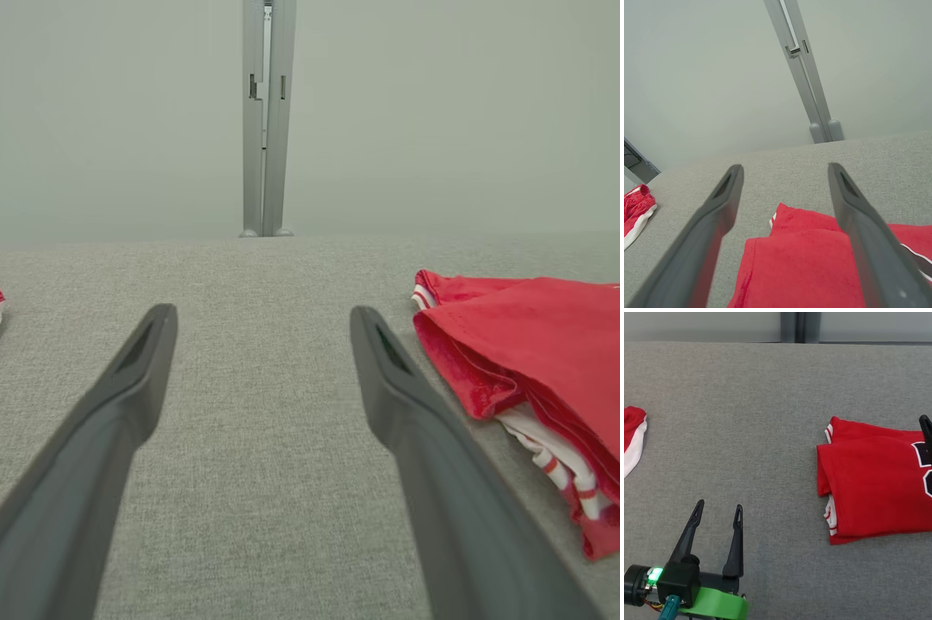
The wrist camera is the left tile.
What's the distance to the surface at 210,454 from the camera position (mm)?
218 millimeters.

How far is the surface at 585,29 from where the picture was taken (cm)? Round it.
74 centimeters.

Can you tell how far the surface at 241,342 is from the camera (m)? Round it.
0.29 meters.

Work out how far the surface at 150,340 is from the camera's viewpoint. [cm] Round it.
9 centimeters.

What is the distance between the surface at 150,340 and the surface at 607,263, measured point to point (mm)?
507 millimeters.

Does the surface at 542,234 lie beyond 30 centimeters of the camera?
Yep.

